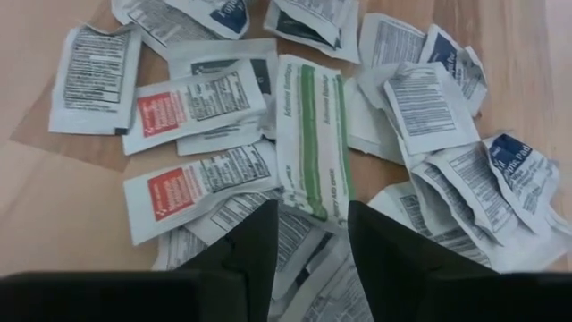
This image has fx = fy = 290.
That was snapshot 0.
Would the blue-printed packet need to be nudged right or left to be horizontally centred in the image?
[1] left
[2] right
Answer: [1] left
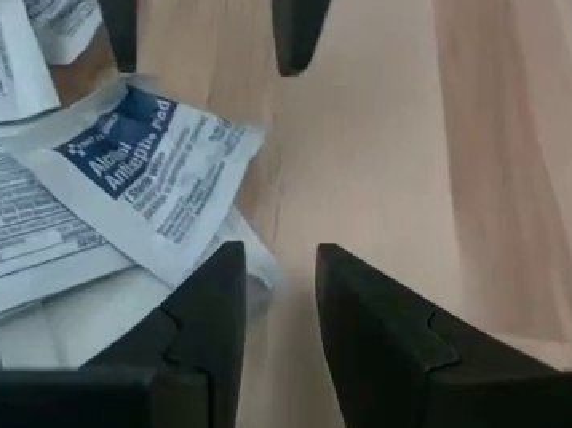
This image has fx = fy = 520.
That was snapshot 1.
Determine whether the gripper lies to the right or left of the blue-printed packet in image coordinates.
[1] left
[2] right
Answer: [2] right
